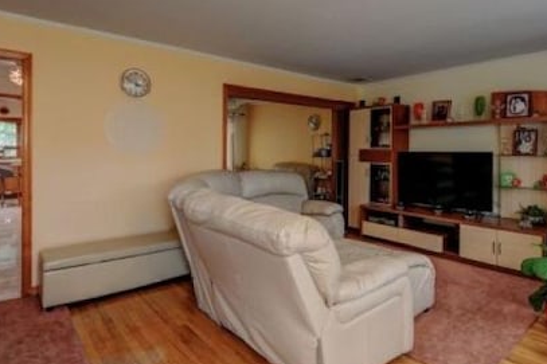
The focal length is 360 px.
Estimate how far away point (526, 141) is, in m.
3.947
